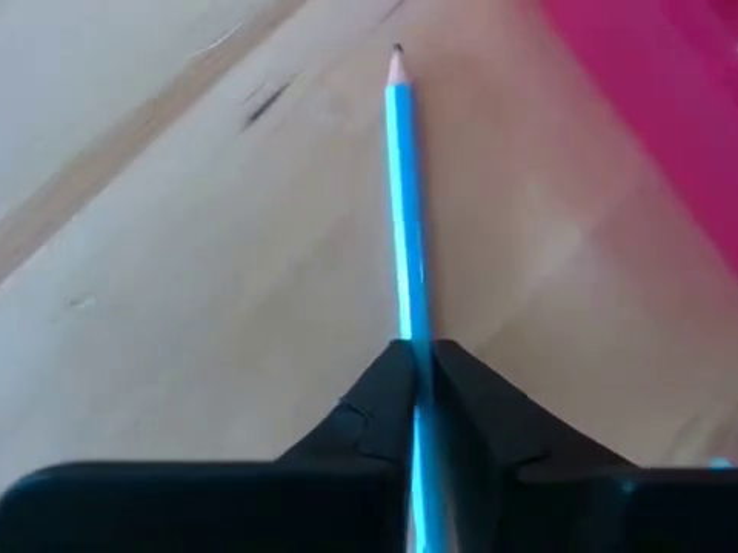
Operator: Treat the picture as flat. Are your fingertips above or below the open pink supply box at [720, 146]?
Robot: below
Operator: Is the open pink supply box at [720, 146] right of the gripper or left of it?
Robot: right
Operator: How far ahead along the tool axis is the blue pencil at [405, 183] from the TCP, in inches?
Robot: approx. 0.4 in
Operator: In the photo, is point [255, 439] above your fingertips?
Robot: no
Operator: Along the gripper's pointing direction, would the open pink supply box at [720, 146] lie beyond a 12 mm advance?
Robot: yes
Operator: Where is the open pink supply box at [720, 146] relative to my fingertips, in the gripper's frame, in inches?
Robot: 2.7 in to the right, then 1.8 in up, then 0.9 in forward
